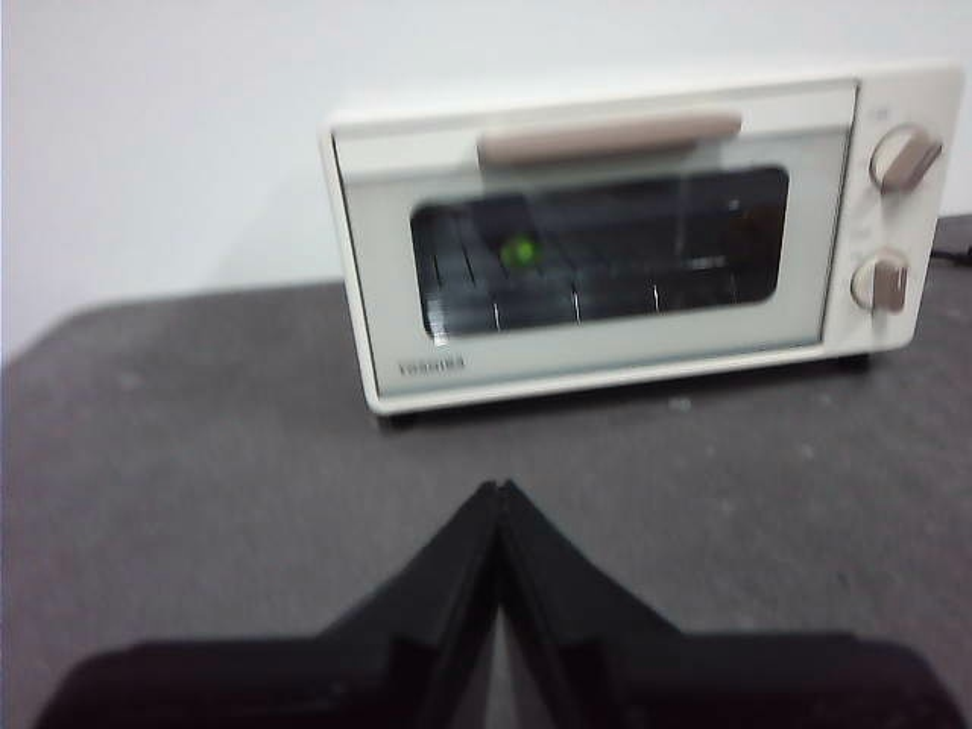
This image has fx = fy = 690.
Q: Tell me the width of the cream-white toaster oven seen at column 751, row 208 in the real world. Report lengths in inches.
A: approx. 6.9 in
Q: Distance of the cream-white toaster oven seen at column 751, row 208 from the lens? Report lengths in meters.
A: approx. 0.411 m
